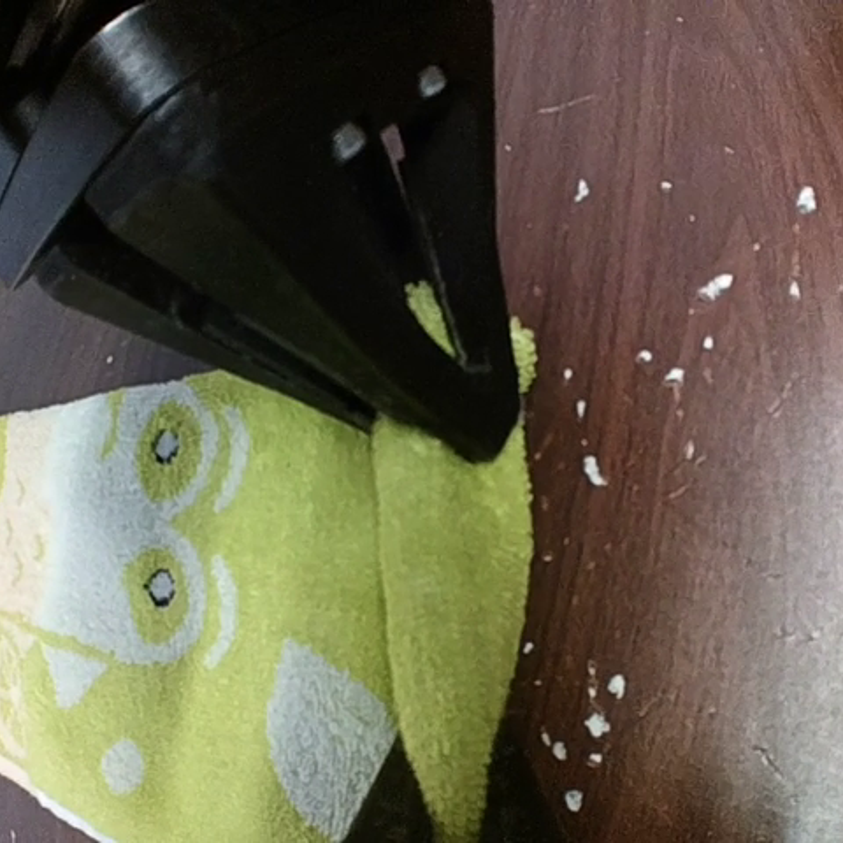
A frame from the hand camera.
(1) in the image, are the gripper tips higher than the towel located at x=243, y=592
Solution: no
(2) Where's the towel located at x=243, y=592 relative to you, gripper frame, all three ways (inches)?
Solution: left 1.8; up 0.3; forward 1.2
